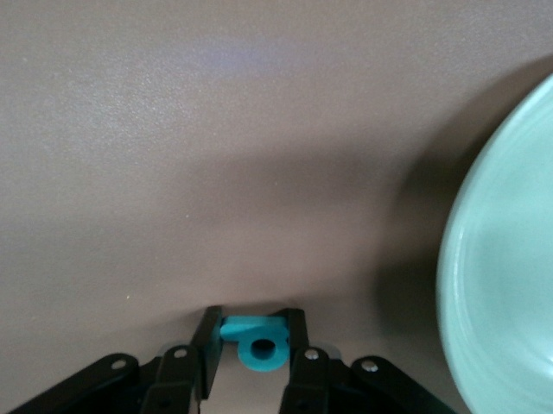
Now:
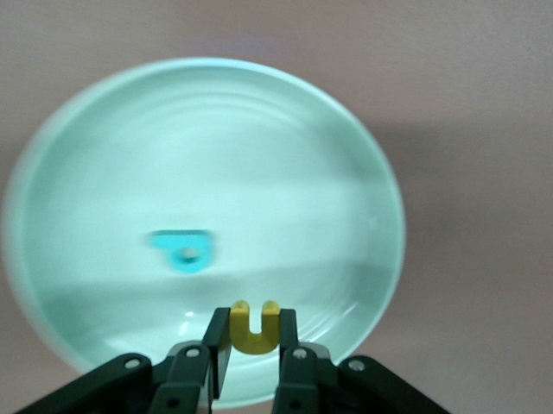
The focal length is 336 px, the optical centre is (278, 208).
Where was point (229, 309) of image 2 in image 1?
on the gripper
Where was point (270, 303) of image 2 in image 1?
moved
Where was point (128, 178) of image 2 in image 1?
[525, 185]
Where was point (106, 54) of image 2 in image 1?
[494, 41]
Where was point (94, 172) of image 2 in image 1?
[495, 183]
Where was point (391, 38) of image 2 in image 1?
out of view
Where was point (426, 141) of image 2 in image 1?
out of view
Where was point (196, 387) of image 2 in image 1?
on the gripper
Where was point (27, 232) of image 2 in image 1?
[445, 266]
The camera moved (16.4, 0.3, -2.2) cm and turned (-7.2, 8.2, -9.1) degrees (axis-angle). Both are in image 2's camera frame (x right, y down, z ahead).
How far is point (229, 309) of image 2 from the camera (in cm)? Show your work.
Match in image 1: it moves with the camera, so can't triangulate
Depth by eye ≈ 15.6 cm
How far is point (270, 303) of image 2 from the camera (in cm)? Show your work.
Match in image 1: it moved, so can't triangulate
Depth by eye ≈ 16.0 cm
